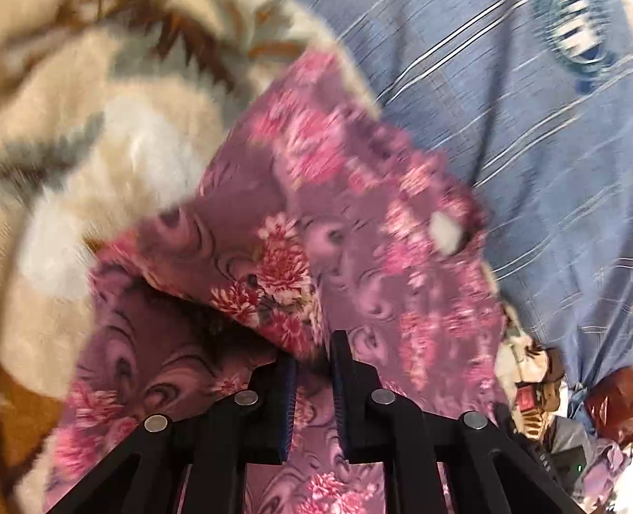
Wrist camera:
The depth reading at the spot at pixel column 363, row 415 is 7.0cm.
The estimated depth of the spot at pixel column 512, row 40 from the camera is 19.1cm.
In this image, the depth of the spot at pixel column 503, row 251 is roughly 35.3cm.
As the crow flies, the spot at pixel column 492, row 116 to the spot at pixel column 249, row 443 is 33.7cm.
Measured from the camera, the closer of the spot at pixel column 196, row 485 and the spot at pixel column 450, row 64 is the spot at pixel column 196, row 485.
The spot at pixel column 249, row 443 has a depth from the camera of 6.0cm.
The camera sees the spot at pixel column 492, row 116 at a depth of 24.8cm.
